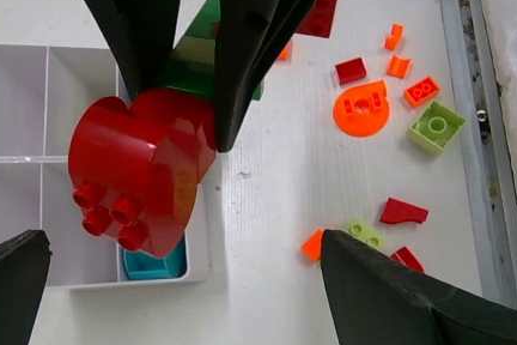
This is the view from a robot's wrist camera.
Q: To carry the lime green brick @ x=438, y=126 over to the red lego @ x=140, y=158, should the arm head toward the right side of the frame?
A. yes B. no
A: B
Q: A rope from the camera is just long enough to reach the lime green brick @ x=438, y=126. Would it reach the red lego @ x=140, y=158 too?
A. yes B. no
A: A
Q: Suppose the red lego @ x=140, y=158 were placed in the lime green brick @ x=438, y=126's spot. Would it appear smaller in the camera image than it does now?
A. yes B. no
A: A
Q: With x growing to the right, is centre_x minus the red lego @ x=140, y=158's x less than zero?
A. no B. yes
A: A
